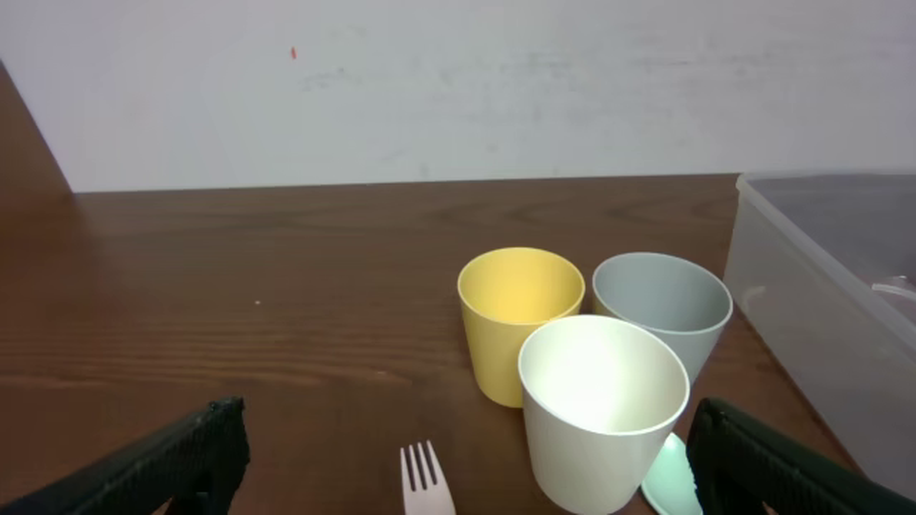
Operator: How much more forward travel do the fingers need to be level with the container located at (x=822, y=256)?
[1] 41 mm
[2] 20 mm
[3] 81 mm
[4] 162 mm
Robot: [4] 162 mm
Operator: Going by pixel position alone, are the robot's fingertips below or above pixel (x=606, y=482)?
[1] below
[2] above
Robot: [2] above
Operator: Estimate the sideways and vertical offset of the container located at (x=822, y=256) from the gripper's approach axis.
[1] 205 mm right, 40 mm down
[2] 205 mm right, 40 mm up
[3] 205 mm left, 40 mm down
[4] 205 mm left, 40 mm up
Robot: [1] 205 mm right, 40 mm down
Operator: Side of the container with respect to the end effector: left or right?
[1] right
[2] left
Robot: [1] right
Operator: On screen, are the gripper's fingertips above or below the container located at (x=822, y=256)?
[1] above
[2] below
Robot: [2] below
